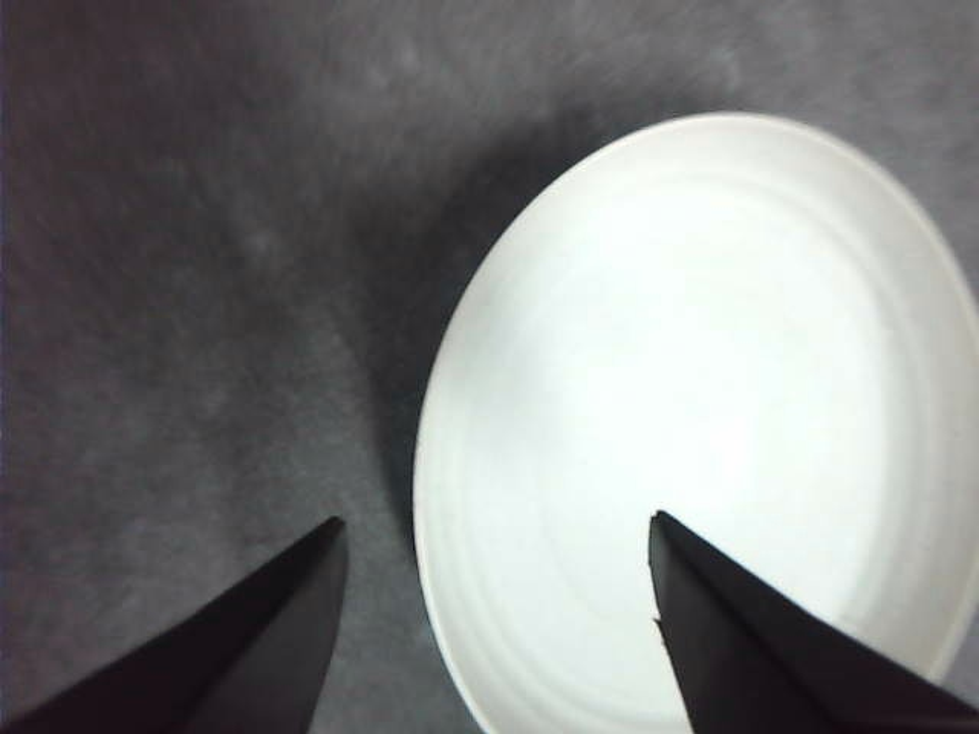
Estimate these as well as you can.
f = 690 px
how much do we translate the arm in the plane at right angles to the fingers to target the white plate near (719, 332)
Answer in centimeters.
right 7.1, up 0.2
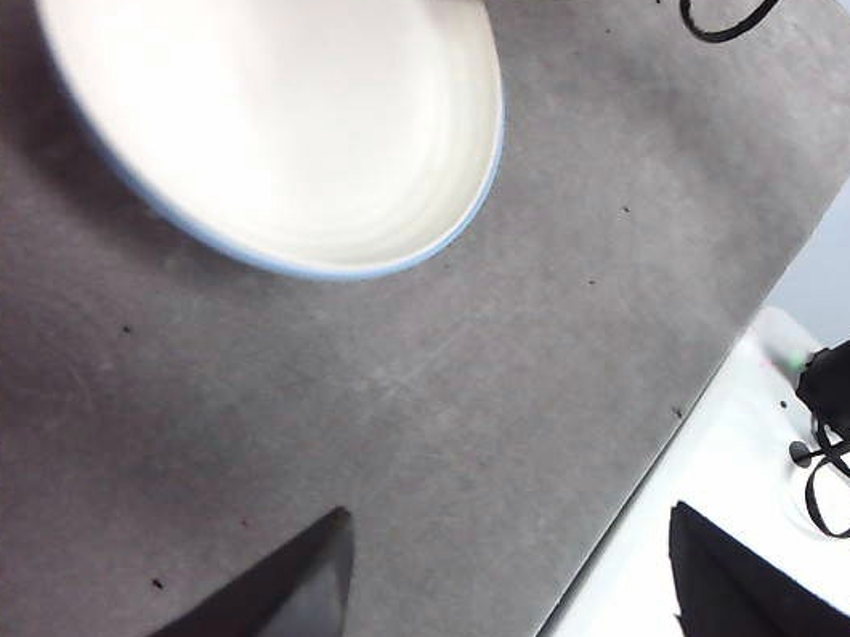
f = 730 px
how much do we translate the arm in the plane at right angles to the fingers to target the white plate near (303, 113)
Answer in centimeters.
left 9.6, up 5.6
